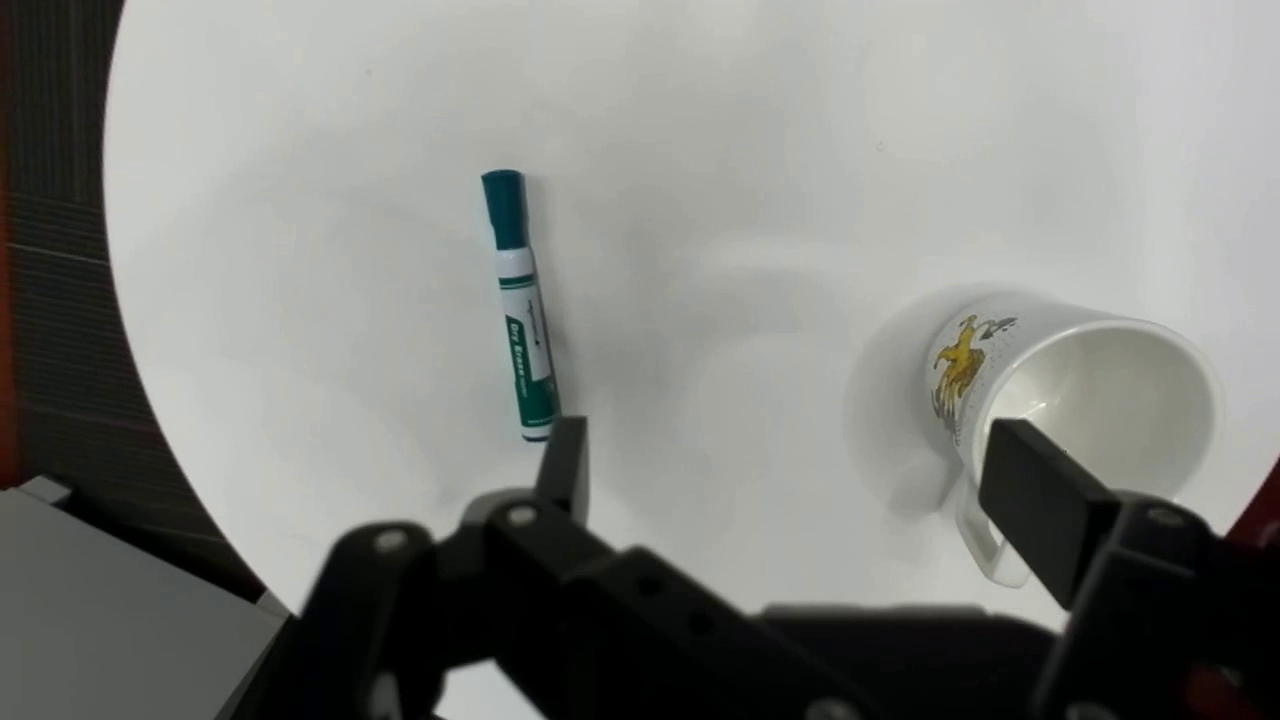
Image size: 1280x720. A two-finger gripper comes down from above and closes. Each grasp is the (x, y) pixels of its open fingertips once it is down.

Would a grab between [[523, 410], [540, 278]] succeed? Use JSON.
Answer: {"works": false, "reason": "too_narrow"}

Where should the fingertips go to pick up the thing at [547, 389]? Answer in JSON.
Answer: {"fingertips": [[486, 315], [566, 306]]}

